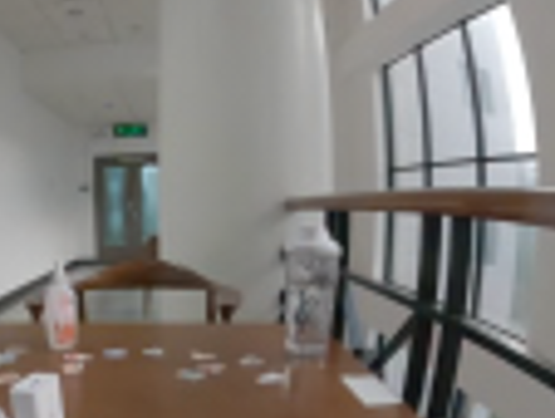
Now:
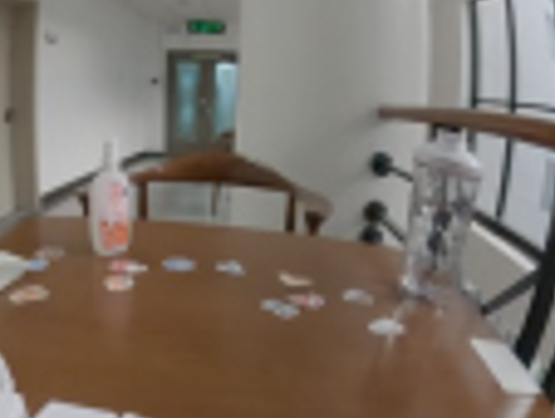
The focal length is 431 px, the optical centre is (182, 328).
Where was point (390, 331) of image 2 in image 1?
[278, 382]
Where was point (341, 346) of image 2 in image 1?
[234, 393]
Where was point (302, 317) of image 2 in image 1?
[207, 379]
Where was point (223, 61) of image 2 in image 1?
[147, 164]
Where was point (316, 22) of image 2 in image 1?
[226, 128]
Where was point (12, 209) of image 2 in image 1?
out of view
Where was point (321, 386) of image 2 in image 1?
[218, 416]
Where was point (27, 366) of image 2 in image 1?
out of view
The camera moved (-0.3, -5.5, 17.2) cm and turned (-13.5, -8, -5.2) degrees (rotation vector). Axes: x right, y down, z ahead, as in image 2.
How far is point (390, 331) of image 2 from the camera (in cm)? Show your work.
Match in image 1: (278, 382)
Lens distortion: too large to triangulate
Depth by eye ≈ 41.2 cm
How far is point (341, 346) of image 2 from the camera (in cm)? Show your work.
Match in image 1: (234, 393)
Lens distortion: too large to triangulate
Depth by eye ≈ 38.4 cm
